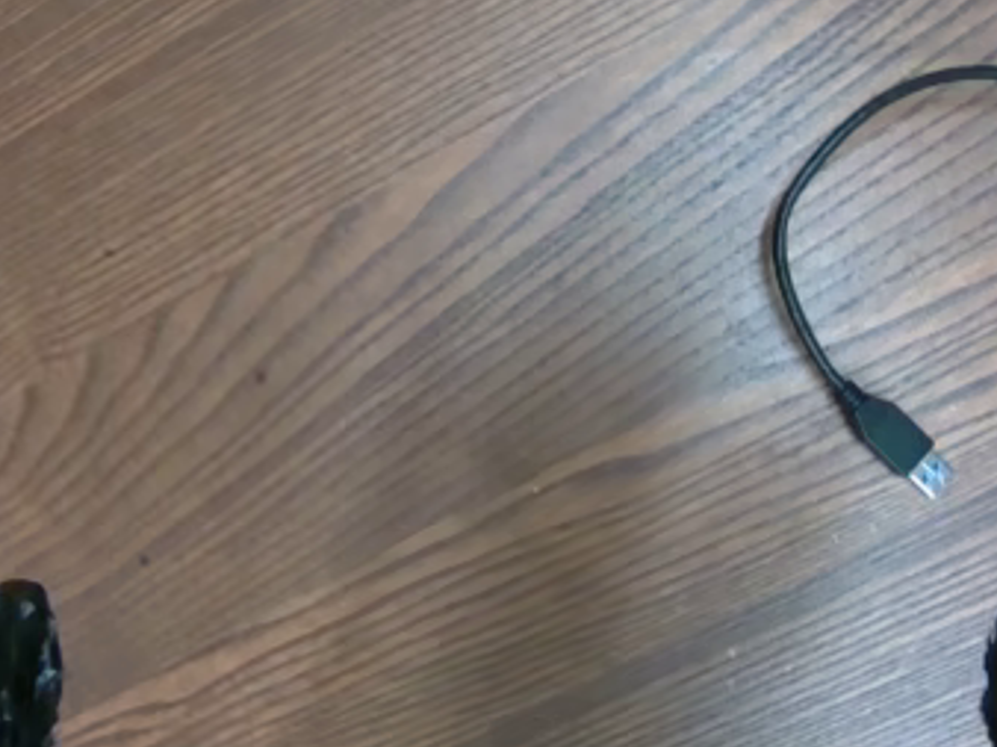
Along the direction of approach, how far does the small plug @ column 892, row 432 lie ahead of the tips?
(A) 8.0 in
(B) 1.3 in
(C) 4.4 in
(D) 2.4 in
(A)
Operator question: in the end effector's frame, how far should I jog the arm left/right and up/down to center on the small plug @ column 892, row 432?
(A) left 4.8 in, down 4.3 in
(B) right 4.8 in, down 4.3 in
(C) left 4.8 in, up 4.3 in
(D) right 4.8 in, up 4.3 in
(B)
